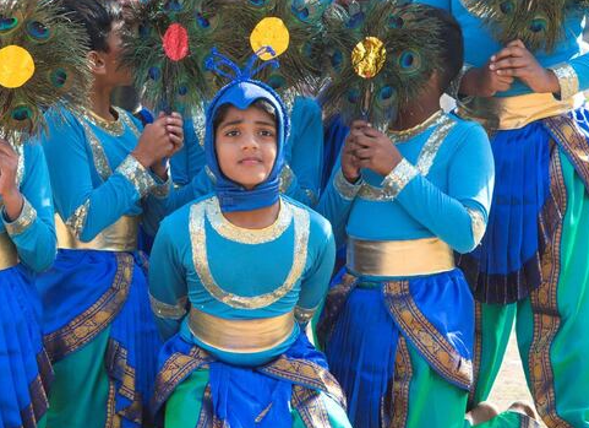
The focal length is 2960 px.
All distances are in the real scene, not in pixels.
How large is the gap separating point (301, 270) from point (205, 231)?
0.91 feet

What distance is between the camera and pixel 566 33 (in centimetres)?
832

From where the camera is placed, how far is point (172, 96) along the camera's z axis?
820 cm

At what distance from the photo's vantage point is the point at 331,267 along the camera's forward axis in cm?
801

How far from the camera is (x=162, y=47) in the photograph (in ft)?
26.9

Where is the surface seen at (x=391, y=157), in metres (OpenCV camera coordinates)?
(0.26, -0.15, 8.00)

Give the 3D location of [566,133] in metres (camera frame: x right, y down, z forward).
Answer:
(0.77, -0.23, 8.39)

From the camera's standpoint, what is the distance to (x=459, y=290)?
27.1ft

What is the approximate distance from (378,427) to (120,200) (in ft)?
3.17

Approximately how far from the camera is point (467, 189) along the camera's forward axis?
8.06 meters

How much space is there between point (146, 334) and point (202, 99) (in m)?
0.68

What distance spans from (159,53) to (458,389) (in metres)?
1.24

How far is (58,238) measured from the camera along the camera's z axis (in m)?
8.23

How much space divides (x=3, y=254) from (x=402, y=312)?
1107 mm

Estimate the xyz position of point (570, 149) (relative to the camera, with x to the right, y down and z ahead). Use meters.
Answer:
(0.78, -0.18, 8.36)

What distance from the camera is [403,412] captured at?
8.17 meters

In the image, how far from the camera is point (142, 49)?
27.0ft

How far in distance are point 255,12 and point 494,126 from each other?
0.84 m
